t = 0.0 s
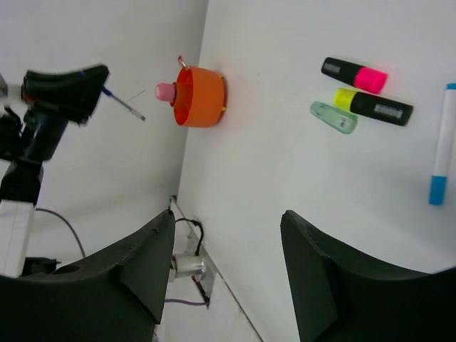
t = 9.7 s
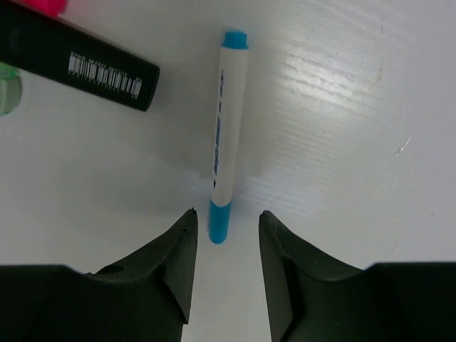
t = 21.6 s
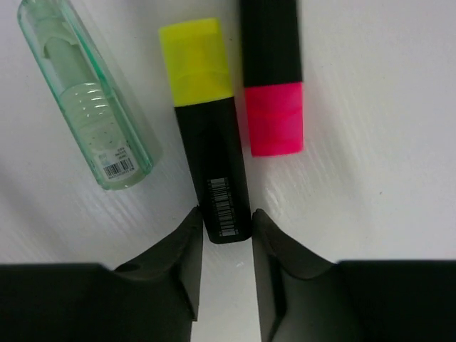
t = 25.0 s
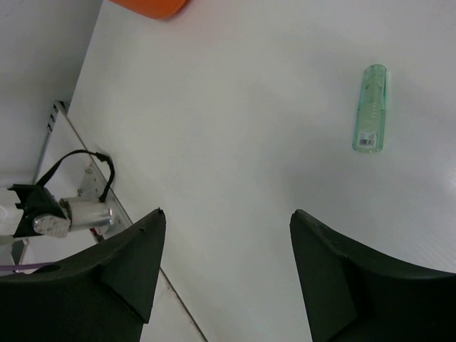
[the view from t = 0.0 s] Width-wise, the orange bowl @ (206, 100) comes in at 110 millimetres.
